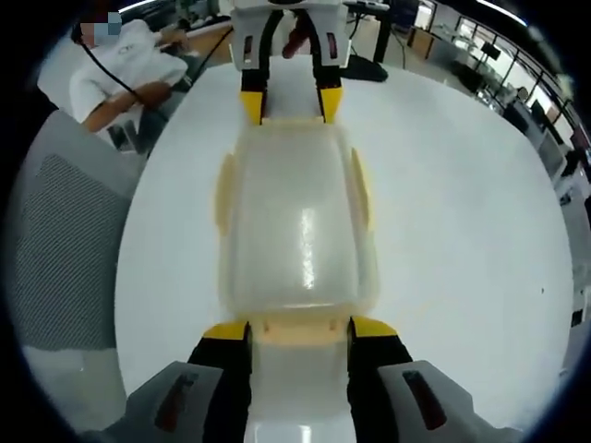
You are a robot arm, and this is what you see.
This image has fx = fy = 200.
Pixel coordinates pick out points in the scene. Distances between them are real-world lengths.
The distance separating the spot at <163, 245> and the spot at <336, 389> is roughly 18.3 cm.
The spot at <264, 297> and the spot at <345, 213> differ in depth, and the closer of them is the spot at <264, 297>.
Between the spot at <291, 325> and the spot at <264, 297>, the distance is 2.5 cm.
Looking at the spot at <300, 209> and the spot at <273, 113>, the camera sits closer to the spot at <300, 209>.
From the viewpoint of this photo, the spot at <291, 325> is 11.2 cm away.
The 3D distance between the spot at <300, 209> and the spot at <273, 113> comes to 13.8 cm.
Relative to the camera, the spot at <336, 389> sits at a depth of 10.4 cm.
